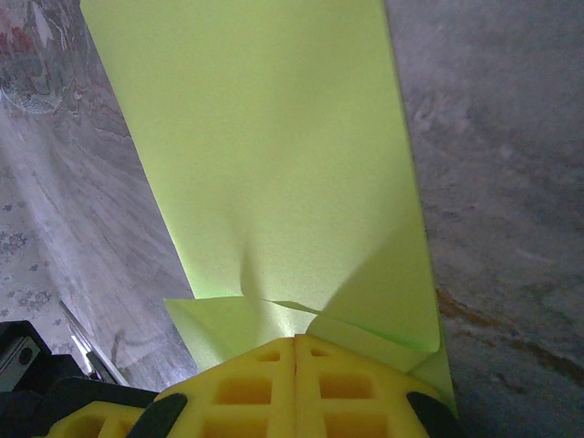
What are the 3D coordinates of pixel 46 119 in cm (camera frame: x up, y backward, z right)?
(6.2, -22.0, -15.3)

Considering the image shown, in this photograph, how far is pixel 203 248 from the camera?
0.389 ft

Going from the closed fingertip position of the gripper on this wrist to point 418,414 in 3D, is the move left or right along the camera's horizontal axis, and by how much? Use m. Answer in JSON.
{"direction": "right", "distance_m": 0.019}

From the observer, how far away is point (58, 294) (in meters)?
0.593

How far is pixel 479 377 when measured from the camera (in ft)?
0.191

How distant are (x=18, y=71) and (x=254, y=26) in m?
0.244

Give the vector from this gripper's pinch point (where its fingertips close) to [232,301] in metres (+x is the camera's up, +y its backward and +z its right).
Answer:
(0.009, -0.021, -0.021)

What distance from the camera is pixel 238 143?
8.5 centimetres

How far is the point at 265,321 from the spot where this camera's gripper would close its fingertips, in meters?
0.015

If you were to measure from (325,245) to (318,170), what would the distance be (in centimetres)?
1.6

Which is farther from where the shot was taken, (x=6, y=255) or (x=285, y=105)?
(x=6, y=255)

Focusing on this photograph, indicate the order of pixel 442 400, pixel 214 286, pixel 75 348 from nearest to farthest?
1. pixel 442 400
2. pixel 214 286
3. pixel 75 348

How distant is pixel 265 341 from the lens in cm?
10.8

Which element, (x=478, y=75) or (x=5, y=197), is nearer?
(x=478, y=75)

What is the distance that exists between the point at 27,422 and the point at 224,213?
0.276 feet

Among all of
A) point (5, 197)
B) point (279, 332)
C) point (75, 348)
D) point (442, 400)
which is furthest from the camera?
point (75, 348)

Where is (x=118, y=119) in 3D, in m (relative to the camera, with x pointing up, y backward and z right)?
(0.038, -0.133, -0.066)

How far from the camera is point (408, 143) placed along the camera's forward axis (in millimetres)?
53

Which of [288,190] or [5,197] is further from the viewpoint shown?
[5,197]

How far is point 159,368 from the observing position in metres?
0.230

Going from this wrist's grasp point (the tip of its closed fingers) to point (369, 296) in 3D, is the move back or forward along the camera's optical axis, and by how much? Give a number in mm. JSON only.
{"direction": "back", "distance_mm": 23}

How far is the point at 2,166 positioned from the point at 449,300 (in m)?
0.701

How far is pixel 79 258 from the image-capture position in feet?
1.019

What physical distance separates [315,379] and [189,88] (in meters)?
0.076

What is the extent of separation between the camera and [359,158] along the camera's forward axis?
0.061m

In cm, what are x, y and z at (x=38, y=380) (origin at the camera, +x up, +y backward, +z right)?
(-6.4, -13.9, -10.0)
